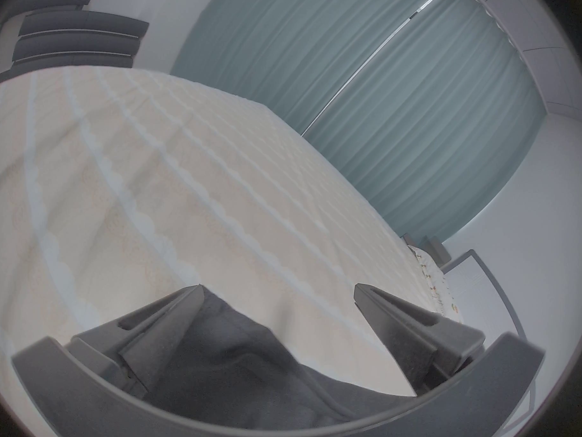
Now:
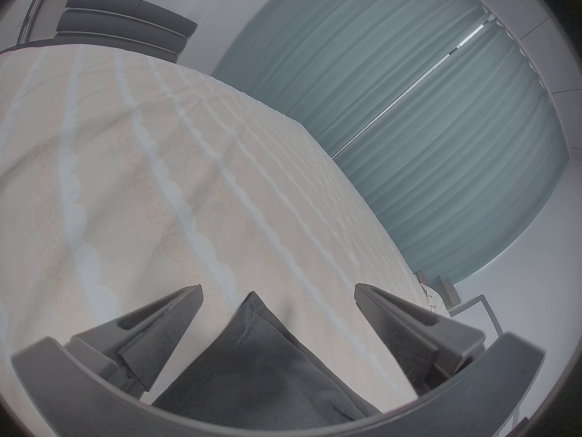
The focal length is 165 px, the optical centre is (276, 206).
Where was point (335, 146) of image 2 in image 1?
[303, 123]
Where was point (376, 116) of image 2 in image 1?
[340, 87]
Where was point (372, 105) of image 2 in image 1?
[335, 77]
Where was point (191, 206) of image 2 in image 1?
[132, 190]
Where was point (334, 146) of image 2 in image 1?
[302, 123]
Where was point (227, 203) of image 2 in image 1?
[168, 184]
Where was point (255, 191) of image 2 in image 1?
[200, 170]
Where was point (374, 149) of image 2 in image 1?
[343, 121]
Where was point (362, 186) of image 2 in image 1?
[336, 159]
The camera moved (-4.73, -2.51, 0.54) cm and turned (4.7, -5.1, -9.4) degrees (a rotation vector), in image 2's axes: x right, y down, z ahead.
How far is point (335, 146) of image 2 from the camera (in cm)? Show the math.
In image 1: (303, 123)
Lens distortion: too large to triangulate
Estimated depth ≈ 123.6 cm
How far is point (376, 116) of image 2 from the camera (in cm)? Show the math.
In image 1: (340, 87)
Lens distortion: too large to triangulate
Estimated depth ≈ 102.8 cm
